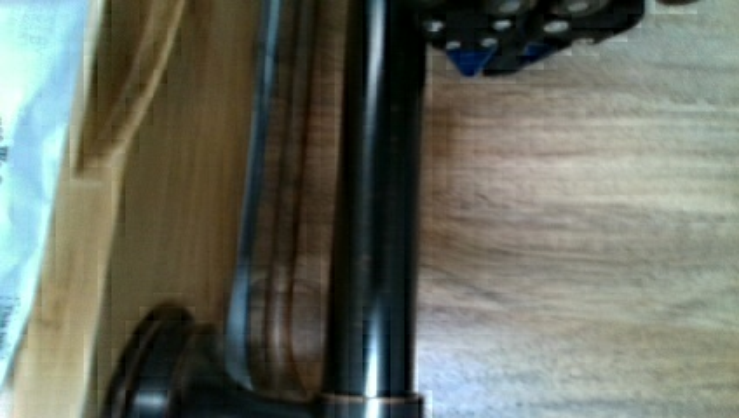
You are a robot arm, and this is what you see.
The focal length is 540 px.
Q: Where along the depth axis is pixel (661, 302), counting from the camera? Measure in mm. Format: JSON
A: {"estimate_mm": 192}
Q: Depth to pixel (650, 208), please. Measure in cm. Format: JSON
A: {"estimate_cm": 20.0}
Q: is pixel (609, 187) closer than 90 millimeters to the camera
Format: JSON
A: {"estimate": false}
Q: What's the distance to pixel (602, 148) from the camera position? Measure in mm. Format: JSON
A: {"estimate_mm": 205}
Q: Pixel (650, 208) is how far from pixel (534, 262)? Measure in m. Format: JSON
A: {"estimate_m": 0.049}
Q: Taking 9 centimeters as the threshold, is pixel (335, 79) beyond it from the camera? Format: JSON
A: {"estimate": true}
